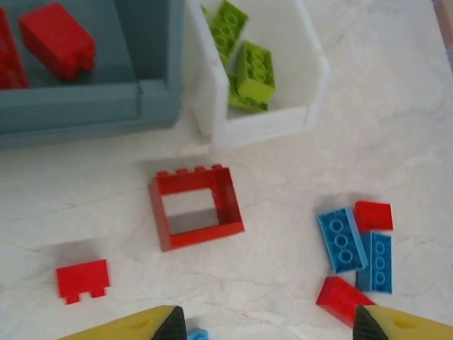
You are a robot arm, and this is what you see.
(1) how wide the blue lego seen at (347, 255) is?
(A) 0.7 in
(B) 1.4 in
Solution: (B)
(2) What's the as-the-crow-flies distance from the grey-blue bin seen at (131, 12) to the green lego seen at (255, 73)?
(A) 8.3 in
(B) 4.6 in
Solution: (B)
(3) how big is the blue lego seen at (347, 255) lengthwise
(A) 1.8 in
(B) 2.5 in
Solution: (B)
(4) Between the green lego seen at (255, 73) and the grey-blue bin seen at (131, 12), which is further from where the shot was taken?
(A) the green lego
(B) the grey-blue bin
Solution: (A)
